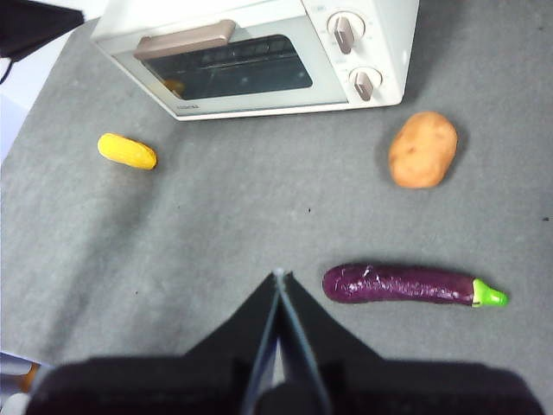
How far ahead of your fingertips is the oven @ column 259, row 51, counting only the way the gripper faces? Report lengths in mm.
I'd say 363 mm.
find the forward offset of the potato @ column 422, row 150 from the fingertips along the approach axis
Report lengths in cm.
Roughly 28.4 cm.
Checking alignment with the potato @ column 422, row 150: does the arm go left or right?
Confirmed: right.
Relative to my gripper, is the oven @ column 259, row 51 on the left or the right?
left
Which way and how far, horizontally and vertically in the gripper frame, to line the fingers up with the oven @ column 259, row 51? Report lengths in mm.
Shift 26 mm to the left and 76 mm up.
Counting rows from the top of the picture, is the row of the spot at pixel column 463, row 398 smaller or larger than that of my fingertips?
The row number is larger for the spot at pixel column 463, row 398.
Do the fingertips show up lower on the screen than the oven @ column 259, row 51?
Yes.
